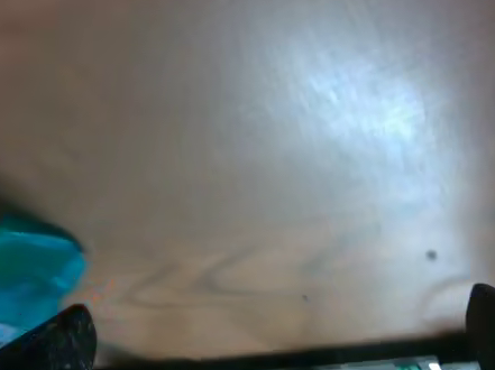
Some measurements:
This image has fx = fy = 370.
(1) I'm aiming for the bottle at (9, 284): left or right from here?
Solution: Left, no doubt.
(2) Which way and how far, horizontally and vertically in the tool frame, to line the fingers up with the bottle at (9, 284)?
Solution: It's 18.3 centimeters left and 9.2 centimeters down.
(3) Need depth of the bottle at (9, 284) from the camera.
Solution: Roughly 25.3 centimeters.
